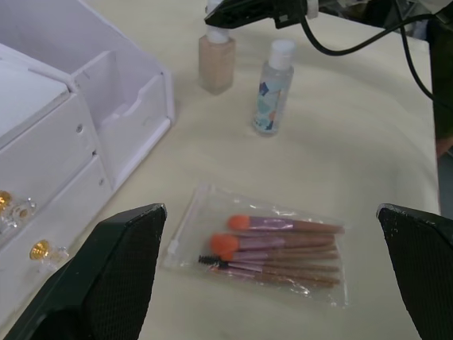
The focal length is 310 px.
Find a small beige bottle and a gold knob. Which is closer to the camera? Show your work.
Small beige bottle: pixel (216, 47), depth ≈ 36.3 cm
Gold knob: pixel (1, 198), depth ≈ 16.6 cm
Comparison: 16.6 < 36.3
Closer to the camera: gold knob
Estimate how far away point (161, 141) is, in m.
0.354
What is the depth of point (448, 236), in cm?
7.0
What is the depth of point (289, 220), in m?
0.296
